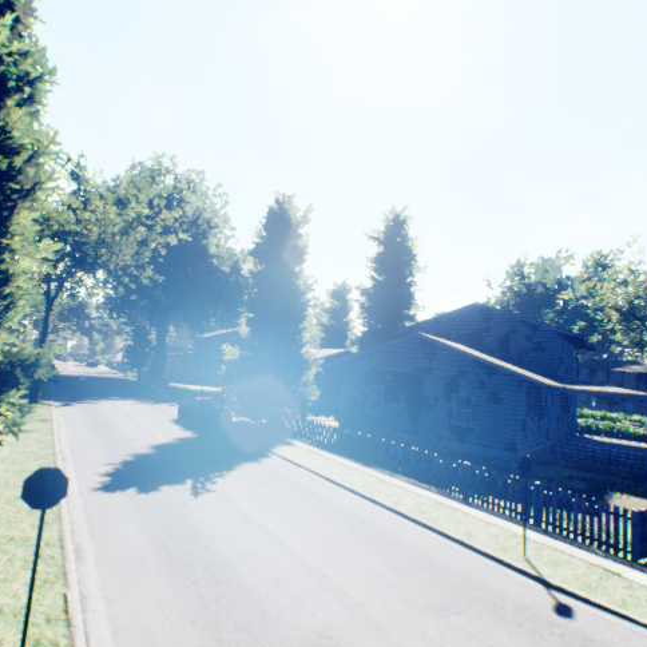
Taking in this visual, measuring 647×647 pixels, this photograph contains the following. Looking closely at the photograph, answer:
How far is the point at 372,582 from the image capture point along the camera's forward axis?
8.50m

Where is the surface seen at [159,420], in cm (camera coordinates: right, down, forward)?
(-1027, 605, 2594)

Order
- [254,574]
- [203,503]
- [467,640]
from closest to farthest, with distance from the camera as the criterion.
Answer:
[467,640] < [254,574] < [203,503]

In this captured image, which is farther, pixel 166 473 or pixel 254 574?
pixel 166 473

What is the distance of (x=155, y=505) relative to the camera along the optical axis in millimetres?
11149

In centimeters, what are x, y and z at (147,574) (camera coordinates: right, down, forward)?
(-325, 461, 765)

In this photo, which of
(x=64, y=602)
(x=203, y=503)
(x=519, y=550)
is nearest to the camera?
(x=64, y=602)

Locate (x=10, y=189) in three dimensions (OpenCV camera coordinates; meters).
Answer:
(-10.32, -4.40, 13.23)

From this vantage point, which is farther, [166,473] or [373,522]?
[166,473]

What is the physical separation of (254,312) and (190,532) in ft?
63.5

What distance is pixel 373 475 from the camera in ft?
56.7

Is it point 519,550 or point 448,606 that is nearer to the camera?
point 448,606

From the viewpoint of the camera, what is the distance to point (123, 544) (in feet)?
28.5

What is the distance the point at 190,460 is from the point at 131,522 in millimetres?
6743

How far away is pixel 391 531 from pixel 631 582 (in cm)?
516

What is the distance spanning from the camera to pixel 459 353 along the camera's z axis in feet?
76.7

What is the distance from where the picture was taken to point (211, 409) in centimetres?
2456

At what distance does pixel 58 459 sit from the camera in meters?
14.1

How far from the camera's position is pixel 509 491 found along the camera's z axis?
14.1 metres

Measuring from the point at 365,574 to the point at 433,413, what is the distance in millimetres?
15718

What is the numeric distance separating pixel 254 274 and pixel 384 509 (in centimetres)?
2032

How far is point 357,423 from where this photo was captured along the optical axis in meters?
26.3

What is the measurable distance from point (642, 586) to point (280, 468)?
1123cm
